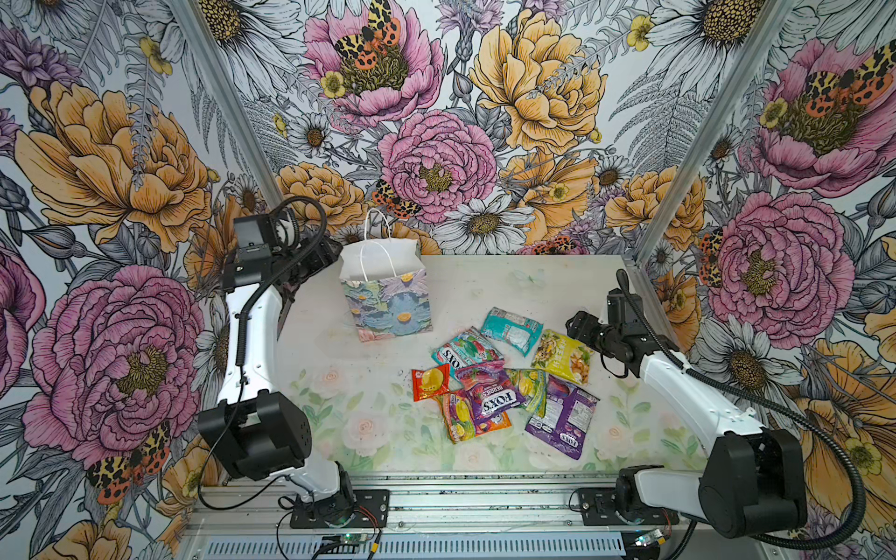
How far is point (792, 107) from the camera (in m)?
0.714
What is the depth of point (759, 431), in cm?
44.5
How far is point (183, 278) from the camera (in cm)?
73.5
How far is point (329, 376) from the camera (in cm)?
95.3
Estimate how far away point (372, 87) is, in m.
0.859
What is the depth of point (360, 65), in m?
0.822
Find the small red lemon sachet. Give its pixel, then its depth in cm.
(431, 382), 93.2 cm
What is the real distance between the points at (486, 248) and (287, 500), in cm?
91.0
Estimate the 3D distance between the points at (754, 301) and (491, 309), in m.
0.640
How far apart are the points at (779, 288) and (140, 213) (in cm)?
125.3
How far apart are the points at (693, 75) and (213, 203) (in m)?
1.166
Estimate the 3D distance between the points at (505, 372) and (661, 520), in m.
0.443
